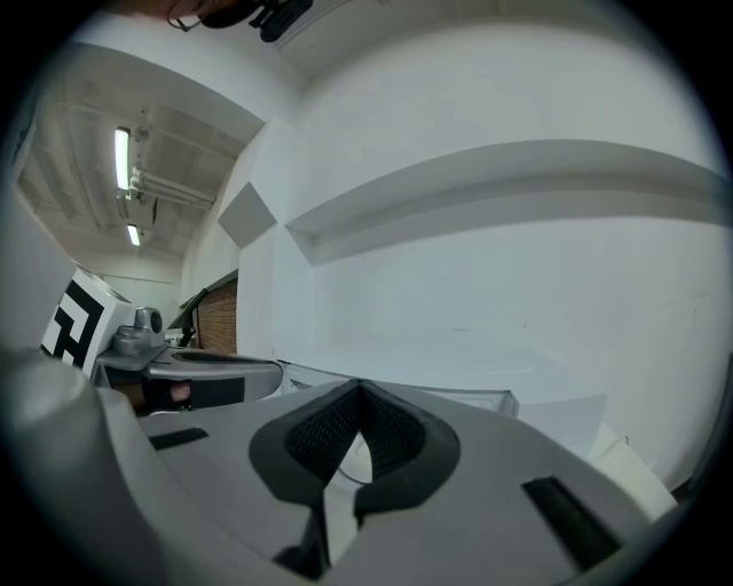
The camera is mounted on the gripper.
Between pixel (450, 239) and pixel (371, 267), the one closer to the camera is pixel (450, 239).
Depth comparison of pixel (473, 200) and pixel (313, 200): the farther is pixel (313, 200).
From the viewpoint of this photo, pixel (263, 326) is 590 millimetres away.
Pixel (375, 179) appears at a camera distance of 438 millimetres.
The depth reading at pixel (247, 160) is 604 millimetres.
